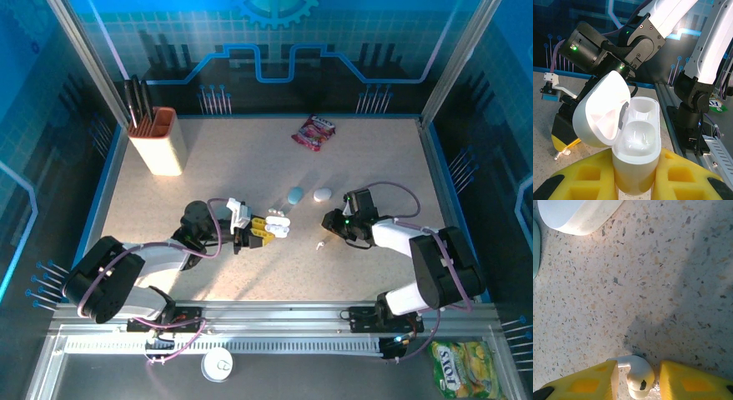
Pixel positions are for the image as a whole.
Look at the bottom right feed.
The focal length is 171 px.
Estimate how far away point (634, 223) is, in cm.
9.3
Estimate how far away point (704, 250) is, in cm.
7.5
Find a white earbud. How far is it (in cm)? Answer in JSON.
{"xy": [639, 380], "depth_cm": 8.9}
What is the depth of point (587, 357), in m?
0.127
